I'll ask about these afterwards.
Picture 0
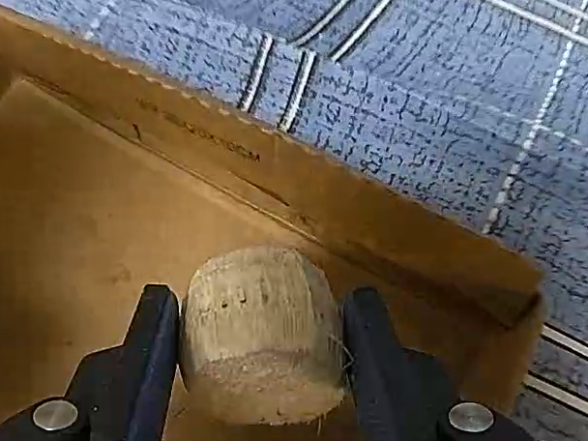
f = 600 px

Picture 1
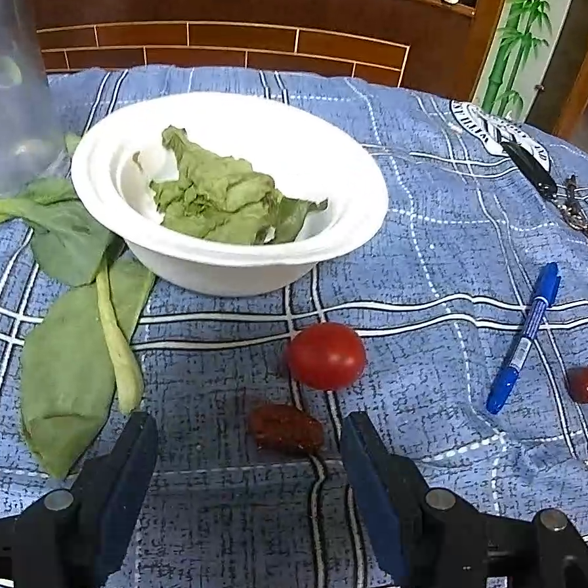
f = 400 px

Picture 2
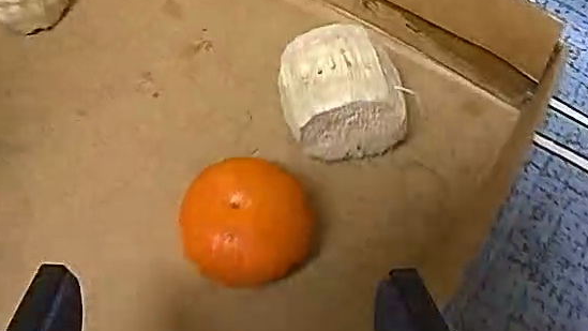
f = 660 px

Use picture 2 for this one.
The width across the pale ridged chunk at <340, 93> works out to 3 cm.
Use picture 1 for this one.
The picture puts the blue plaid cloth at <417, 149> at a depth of 29 cm.
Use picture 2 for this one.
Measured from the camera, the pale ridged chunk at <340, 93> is 17 cm away.
